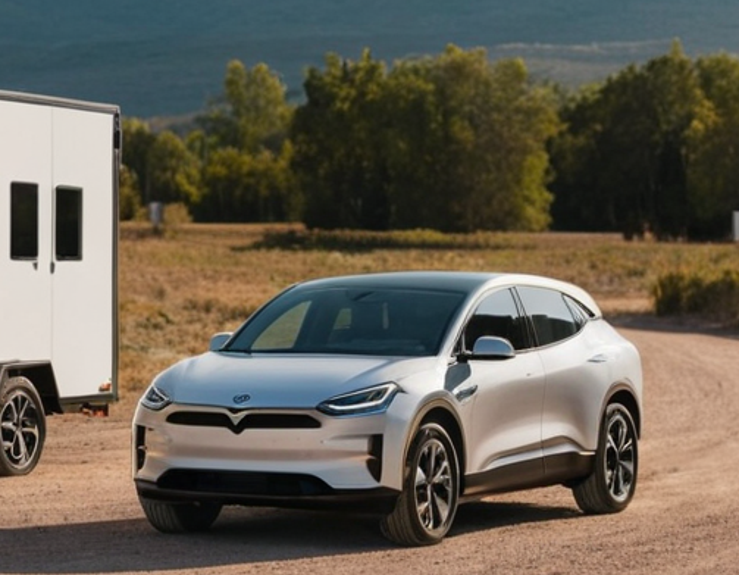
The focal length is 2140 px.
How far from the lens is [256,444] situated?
12805 millimetres

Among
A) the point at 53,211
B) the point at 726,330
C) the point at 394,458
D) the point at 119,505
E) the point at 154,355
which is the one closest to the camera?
the point at 394,458

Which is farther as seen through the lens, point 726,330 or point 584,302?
point 726,330

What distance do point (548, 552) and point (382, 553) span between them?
3.37 feet

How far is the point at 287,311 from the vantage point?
14309 millimetres

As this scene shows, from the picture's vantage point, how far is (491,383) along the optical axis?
1389 centimetres

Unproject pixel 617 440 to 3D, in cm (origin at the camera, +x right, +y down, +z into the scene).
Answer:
(176, 109, 1541)

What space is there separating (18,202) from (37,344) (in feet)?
3.92

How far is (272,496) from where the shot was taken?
12.8 metres

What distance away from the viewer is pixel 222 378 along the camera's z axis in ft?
43.2

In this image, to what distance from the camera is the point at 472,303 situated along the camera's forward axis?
1408 centimetres

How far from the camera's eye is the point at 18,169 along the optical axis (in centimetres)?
1753

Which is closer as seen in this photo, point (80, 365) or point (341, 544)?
point (341, 544)

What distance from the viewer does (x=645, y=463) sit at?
18694mm

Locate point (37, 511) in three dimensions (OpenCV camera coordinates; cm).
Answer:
(-231, 156, 1483)

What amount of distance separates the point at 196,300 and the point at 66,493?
1058 inches

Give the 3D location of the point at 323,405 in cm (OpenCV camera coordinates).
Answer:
(-27, 70, 1273)

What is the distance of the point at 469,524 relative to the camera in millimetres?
14740

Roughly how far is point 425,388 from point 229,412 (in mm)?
1218

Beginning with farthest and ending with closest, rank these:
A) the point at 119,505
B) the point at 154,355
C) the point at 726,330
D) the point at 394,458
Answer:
the point at 726,330 > the point at 154,355 > the point at 119,505 > the point at 394,458

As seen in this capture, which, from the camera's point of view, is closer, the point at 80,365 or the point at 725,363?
the point at 80,365

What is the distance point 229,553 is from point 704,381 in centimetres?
1654

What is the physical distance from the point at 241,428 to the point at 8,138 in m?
5.44
